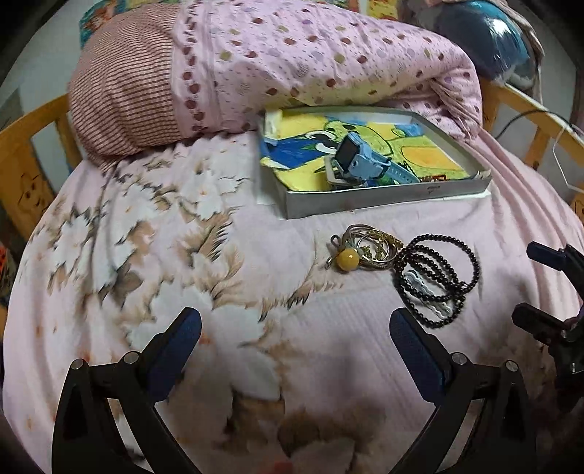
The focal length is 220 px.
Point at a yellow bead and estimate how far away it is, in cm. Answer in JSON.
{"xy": [347, 260], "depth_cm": 17.3}
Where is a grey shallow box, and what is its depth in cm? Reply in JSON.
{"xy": [299, 204], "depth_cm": 21.2}
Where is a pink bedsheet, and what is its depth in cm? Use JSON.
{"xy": [295, 362], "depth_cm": 13.3}
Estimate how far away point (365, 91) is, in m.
0.33
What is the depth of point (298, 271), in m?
0.18
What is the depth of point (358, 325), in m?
0.15
